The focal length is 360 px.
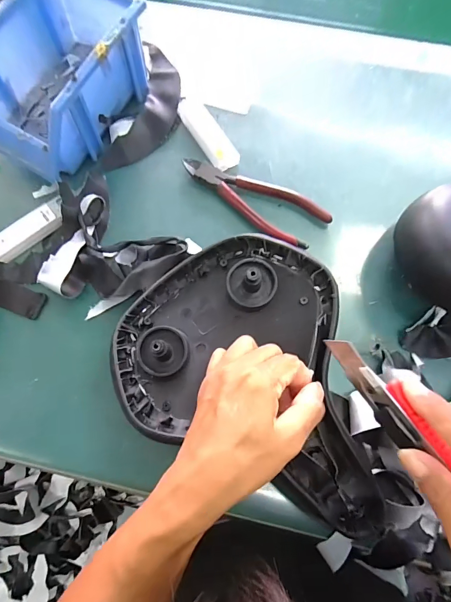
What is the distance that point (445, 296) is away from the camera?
1.033ft

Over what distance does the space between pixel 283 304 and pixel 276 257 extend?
39mm

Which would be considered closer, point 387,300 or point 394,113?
point 387,300

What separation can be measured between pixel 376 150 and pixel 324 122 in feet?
0.215

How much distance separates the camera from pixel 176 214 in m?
0.379

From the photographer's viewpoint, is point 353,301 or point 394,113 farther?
point 394,113

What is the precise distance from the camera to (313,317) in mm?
279

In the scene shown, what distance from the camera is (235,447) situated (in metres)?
0.191

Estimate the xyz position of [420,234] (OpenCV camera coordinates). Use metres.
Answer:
(0.164, -0.053, 0.321)

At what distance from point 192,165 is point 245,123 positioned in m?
0.083

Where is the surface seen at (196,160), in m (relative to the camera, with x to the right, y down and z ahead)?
(-0.031, -0.144, 0.395)

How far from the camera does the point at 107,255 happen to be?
1.168 ft

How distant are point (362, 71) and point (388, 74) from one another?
0.028 m

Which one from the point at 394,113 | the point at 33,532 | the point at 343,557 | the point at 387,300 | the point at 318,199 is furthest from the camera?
the point at 33,532

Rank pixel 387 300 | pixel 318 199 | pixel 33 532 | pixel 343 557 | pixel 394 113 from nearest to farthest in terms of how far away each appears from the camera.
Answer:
pixel 343 557, pixel 387 300, pixel 318 199, pixel 394 113, pixel 33 532

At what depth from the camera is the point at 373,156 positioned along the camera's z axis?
1.343ft

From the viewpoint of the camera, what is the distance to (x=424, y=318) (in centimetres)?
34.4

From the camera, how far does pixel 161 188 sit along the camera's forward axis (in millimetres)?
390

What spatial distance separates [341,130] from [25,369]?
1.346 feet

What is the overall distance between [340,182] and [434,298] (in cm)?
15.3

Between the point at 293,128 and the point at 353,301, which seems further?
the point at 293,128

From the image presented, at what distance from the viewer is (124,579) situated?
18.3 cm

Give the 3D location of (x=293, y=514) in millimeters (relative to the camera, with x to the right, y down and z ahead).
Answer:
(58, 183, 289)
